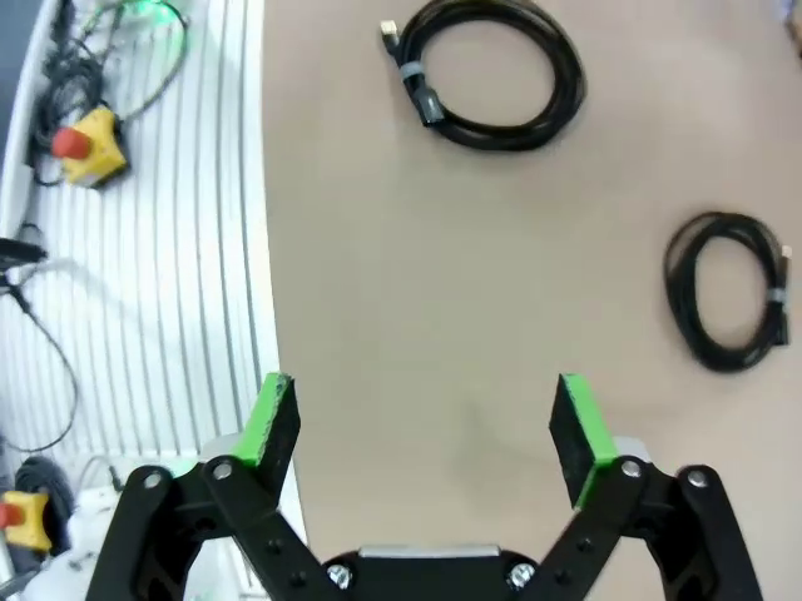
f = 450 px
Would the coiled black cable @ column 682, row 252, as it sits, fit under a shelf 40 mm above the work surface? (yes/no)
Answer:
yes
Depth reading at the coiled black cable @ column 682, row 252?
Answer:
It's roughly 310 mm from the lens.
